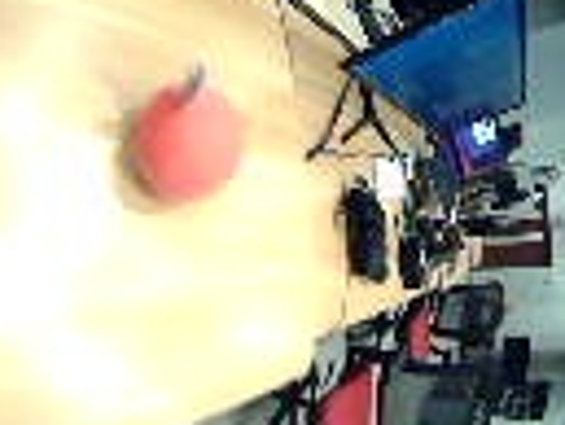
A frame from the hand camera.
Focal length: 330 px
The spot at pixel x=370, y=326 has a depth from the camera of 236.4 cm.
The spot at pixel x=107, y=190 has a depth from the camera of 29.0 cm.
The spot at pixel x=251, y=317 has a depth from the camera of 43.8 cm.
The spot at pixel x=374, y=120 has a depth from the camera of 99.9 cm.
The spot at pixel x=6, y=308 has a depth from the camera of 20.1 cm.
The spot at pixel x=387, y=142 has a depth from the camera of 109.0 cm.
